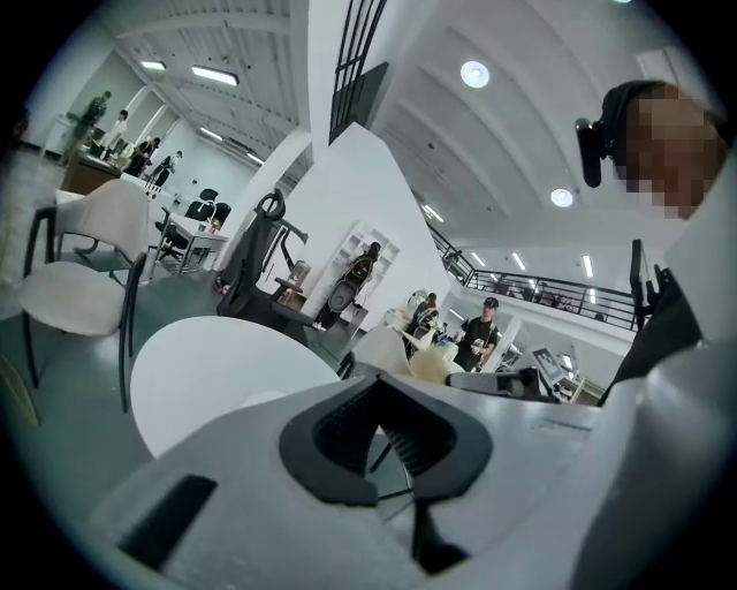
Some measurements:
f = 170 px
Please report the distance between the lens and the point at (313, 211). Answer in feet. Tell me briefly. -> The camera depth at the point at (313, 211) is 8.0 ft.
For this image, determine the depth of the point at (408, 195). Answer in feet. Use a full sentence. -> Looking through the camera, the point at (408, 195) is about 8.9 ft away.
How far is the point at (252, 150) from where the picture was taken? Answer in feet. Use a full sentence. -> The estimated depth of the point at (252, 150) from the camera is 9.0 ft.
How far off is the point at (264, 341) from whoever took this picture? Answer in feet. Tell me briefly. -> The point at (264, 341) sits 1.5 ft from the camera.
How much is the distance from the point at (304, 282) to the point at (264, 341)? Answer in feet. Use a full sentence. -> The point at (304, 282) and the point at (264, 341) sit about 7.5 ft from each other.
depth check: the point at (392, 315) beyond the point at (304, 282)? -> Yes
